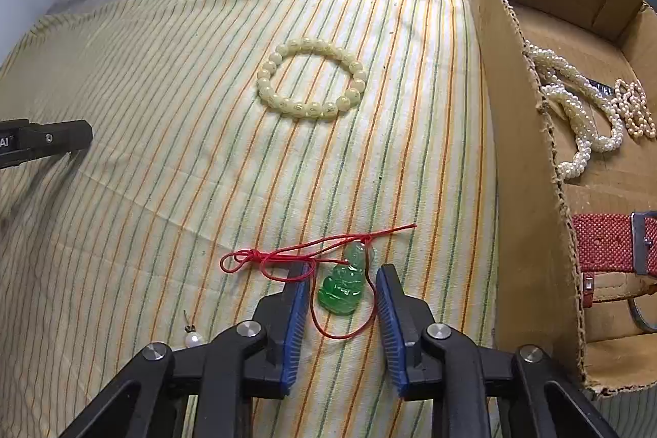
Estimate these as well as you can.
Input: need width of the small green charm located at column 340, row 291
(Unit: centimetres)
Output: It's about 1.4 cm across.
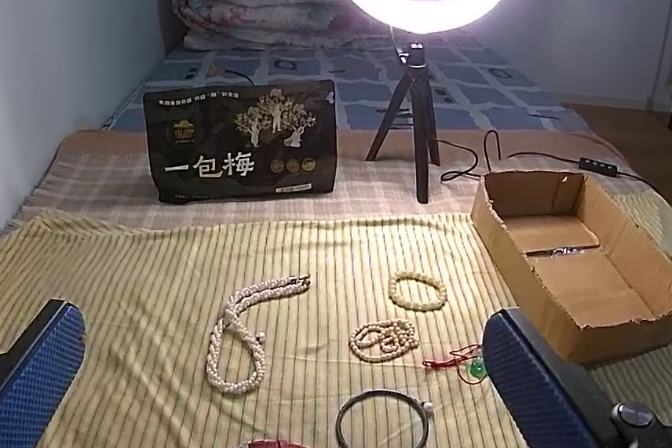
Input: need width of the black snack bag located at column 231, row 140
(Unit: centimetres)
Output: It's about 14.4 cm across.
